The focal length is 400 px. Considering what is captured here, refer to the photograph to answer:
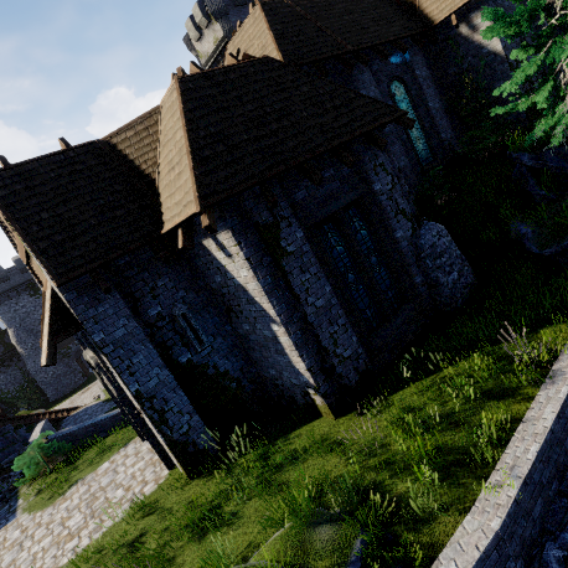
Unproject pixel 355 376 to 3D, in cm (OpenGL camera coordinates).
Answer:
(185, -230, -991)

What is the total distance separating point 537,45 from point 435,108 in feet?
19.5

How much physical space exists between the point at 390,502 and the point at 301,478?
2326 millimetres

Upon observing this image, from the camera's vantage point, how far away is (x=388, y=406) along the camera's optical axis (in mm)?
9206

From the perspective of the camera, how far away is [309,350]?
375 inches

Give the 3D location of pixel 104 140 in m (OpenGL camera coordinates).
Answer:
(-5.03, 4.14, -11.90)

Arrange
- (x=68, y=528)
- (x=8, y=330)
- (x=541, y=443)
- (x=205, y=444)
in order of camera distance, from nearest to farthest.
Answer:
(x=541, y=443), (x=205, y=444), (x=68, y=528), (x=8, y=330)

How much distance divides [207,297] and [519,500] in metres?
8.59

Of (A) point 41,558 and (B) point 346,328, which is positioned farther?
(A) point 41,558

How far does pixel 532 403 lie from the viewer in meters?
7.07

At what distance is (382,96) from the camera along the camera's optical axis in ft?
51.5

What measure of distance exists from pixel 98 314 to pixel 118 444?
7657mm

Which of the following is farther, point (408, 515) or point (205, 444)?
point (205, 444)

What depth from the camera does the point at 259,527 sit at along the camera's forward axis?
26.1 feet

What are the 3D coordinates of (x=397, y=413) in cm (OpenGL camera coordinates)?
(261, -290, -880)

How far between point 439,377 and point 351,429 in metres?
2.41

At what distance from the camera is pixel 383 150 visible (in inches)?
433

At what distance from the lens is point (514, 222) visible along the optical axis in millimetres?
11976

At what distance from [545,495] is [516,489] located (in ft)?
2.79

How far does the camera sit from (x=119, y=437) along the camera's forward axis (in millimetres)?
16119

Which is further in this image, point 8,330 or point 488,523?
point 8,330

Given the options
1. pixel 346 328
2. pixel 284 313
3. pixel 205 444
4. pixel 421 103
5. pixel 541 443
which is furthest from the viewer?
pixel 421 103

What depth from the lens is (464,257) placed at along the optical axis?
12.1 meters
